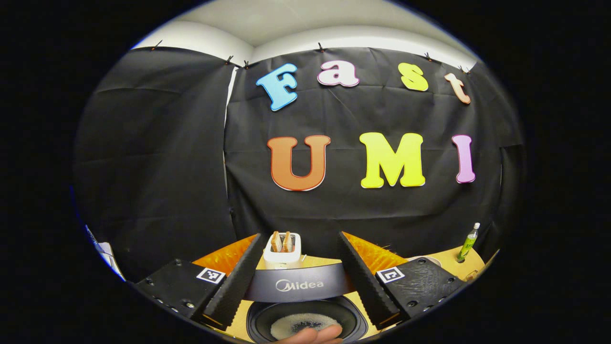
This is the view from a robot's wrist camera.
Depth to pixel column 379, row 150, please.
a) 131.9 centimeters
b) 286.0 centimeters
c) 28.0 centimeters
d) 60.8 centimeters
d

Would pixel column 242, row 117 be more than 200 centimeters from the camera in this shot?
a) Yes
b) No
b

Looking at this photo, would you say pixel column 397, row 176 is nearer to the camera than pixel column 306, row 100?
a) Yes
b) No
a

Are the camera and pixel column 342, row 229 separated by more than 40 centimeters?
a) No
b) Yes
b

Compute the depth of pixel column 367, row 179 in camera coordinates.
a) 62.0 centimeters
b) 42.4 centimeters
c) 90.8 centimeters
d) 132.9 centimeters
a

How far from the camera would you say pixel column 398, row 141 is?
a) 33.0 centimeters
b) 58.3 centimeters
b

What is the direct line distance between pixel column 306, row 100 and pixel column 398, row 141?
a) 49.9 centimeters
b) 92.3 centimeters
a

